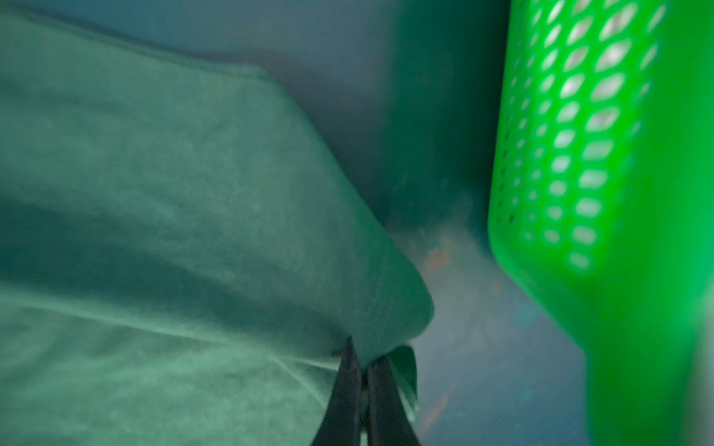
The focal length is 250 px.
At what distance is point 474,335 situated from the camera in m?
0.150

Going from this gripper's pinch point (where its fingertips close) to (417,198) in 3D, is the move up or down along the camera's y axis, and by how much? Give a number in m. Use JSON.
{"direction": "up", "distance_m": 0.056}

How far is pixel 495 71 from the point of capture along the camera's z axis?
0.414ft

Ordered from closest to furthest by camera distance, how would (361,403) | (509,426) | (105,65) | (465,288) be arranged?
(361,403), (105,65), (465,288), (509,426)

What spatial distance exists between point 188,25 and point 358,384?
0.459ft

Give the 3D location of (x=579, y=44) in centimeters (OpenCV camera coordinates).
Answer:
(6.4, -4.4, 7.2)

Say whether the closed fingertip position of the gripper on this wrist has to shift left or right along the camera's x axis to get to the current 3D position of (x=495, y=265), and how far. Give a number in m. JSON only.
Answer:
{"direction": "right", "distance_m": 0.080}

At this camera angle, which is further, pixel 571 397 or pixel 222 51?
pixel 571 397

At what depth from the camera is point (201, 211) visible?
117 millimetres

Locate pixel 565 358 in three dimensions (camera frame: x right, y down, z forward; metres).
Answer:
(0.135, 0.091, 0.163)

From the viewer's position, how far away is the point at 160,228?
0.116 meters

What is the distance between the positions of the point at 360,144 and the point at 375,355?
85mm

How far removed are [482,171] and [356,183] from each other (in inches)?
2.69

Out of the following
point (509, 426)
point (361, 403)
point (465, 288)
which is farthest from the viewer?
point (509, 426)

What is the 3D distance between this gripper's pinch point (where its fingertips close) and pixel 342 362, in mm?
18

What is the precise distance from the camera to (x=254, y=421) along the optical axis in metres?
0.132

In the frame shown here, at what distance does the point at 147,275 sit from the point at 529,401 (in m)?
0.234

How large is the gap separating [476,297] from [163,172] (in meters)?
0.172

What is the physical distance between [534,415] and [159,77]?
10.93 inches

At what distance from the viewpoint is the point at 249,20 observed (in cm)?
10.6

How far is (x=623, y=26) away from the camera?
0.061 m

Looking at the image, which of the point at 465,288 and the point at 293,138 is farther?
the point at 465,288

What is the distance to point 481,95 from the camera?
12.7cm

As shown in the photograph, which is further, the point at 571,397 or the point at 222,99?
the point at 571,397

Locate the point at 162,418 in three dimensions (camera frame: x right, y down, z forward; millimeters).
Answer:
(-97, 98, 125)

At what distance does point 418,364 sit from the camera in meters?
0.148

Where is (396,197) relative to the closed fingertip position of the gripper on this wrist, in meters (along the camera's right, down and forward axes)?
(0.021, -0.056, 0.035)
